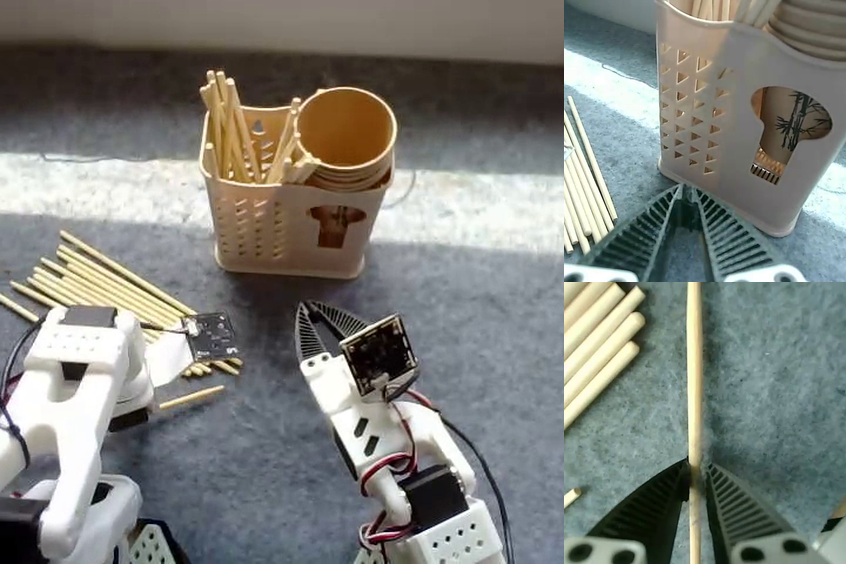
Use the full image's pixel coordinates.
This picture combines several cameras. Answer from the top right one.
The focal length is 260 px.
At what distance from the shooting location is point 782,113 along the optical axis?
161 mm

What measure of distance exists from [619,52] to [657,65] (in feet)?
0.97

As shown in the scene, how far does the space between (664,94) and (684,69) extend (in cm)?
3.3

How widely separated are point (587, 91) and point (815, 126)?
11.86 inches

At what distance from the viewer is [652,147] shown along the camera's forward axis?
0.942ft

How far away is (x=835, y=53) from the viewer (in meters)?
0.13

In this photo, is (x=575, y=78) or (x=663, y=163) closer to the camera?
(x=663, y=163)

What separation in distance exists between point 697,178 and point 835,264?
13.1 centimetres

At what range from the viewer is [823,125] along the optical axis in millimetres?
152

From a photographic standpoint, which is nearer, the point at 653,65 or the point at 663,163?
the point at 663,163

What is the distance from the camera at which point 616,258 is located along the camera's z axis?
81 millimetres

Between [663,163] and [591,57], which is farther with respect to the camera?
[591,57]

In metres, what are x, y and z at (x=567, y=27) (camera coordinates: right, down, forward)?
(-0.258, -0.214, 0.501)

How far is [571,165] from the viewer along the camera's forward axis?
25.2 centimetres

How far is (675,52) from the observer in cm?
17.4

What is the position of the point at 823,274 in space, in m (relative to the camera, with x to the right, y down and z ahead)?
(0.091, 0.103, 0.205)

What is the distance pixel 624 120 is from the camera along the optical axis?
0.32 metres
